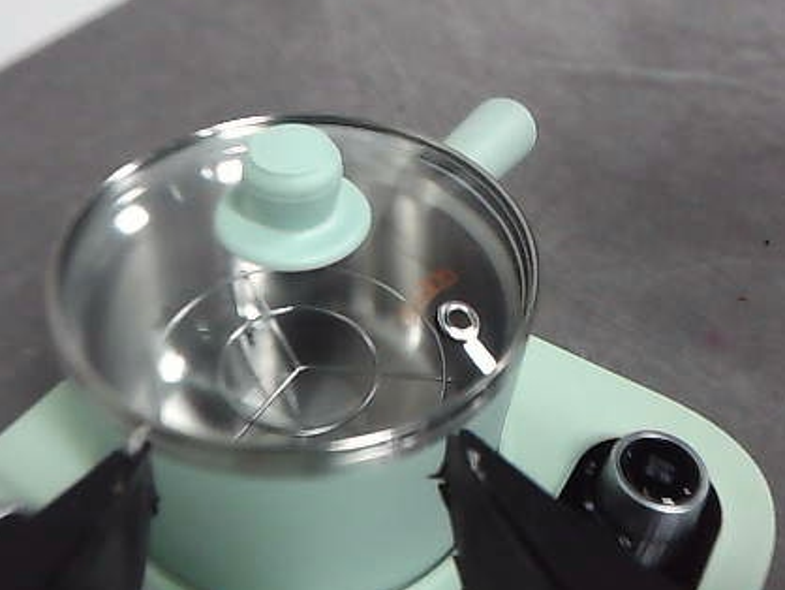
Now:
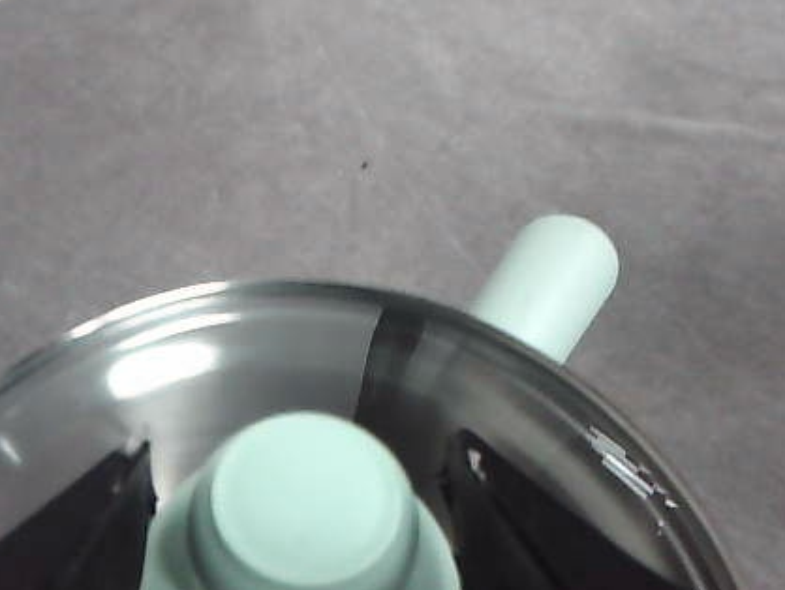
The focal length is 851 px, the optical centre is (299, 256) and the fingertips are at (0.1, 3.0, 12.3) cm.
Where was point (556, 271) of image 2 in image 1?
[493, 128]
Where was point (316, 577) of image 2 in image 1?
[291, 173]
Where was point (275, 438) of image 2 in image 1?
[280, 131]
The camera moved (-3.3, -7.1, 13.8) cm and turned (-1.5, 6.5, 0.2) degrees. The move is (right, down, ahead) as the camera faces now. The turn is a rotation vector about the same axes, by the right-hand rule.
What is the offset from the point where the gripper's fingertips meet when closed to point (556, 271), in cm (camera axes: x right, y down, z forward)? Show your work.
Same point in image 1: (493, 128)
Lens distortion: small
Without the rotation = (493, 128) rotated by (1.5, -6.5, -0.2) degrees = (394, 107)
Disparity in y = 107 - 271 = -164 px
Pixels from centre = 107 - 256 = -149 px
Depth = (focal length * move down - pixels from centre * move ahead) / disparity = (851 * (-7.1) - (-149) * 13.8) / (-164) = (-6042.1 - (-2056.2)) / (-164) = -3985.9 / (-164) = 24.3 cm
Right of the camera = (x - centre x) * depth / focal length = (556 - 299) * 24.3 / 851 = 7.3 cm
Down from the camera = (y - centre y) * depth / focal length = (271 - 256) * 24.3 / 851 = 0.4 cm
Offset = (right, down, depth) - fingertips = (7.3, 0.4, 24.3) - (0.1, 3.0, 12.3) = (7.2, -2.6, 12.0) cm
Between the fingers? no
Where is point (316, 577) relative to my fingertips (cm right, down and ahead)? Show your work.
Same point in image 1: (291, 173)
Lens distortion: small
Without the rotation = (291, 173) rotated by (1.5, -6.5, -0.2) degrees = (193, 150)
Disparity in y = 150 - 577 = -427 px
Pixels from centre = 150 - 256 = -106 px
Depth = (focal length * move down - pixels from centre * move ahead) / disparity = (851 * (-7.1) - (-106) * 13.8) / (-427) = (-6042.1 - (-1462.8)) / (-427) = -4579.3 / (-427) = 10.7 cm
Right of the camera = (x - centre x) * depth / focal length = (316 - 299) * 10.7 / 851 = 0.2 cm
Down from the camera = (y - centre y) * depth / focal length = (577 - 256) * 10.7 / 851 = 4.0 cm
Offset = (right, down, depth) - fingertips = (0.2, 4.0, 10.7) - (0.1, 3.0, 12.3) = (0.1, 1.0, -1.6) cm
Between the fingers? yes
